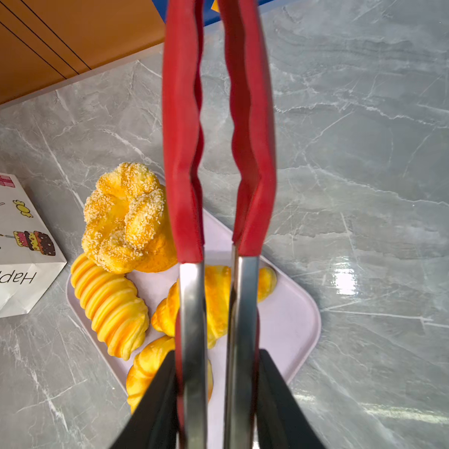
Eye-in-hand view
1. in camera coordinates (x right, y down, z forward), what is the position of the croissant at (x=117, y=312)? use metres.
[-0.119, 0.103, 0.298]
